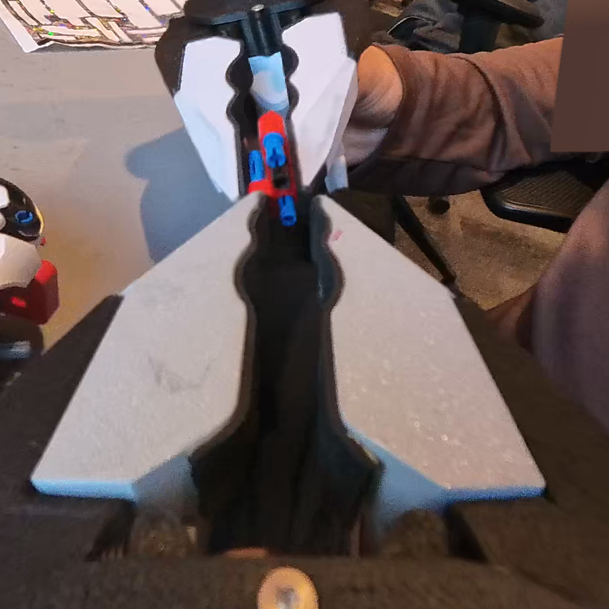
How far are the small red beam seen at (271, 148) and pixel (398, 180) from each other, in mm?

About 254mm

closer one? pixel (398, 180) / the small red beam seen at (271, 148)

The small red beam seen at (271, 148)

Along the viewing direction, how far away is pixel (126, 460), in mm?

About 69mm

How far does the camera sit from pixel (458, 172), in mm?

About 384mm

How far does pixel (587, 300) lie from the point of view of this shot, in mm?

About 240mm

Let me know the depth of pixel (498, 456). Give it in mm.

About 71mm

